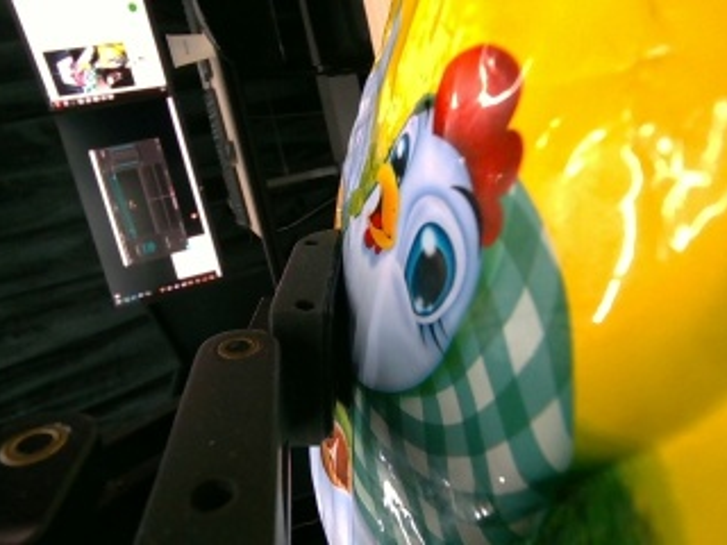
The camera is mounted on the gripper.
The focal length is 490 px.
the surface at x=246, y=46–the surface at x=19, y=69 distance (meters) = 1.15
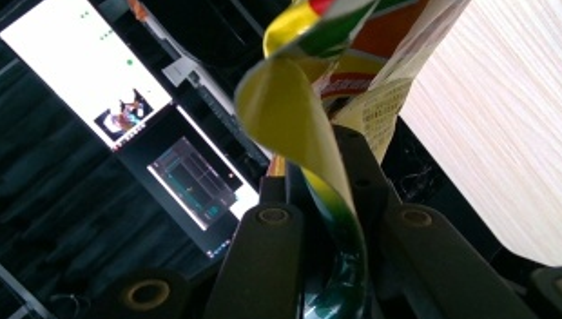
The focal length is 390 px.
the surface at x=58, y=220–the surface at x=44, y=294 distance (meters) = 0.37
